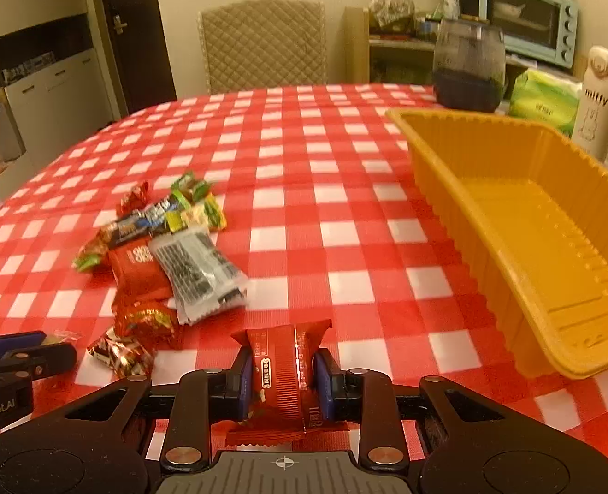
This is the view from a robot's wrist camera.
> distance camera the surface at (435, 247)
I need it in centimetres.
24.7 cm, roughly.
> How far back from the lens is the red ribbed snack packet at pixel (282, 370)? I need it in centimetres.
About 11.7 cm.
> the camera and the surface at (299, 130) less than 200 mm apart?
No.
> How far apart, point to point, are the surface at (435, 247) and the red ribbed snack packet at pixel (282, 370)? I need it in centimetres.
I'd say 17.4 cm.
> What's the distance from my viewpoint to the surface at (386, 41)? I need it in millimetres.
About 886 mm.
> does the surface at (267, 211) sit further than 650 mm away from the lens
No.
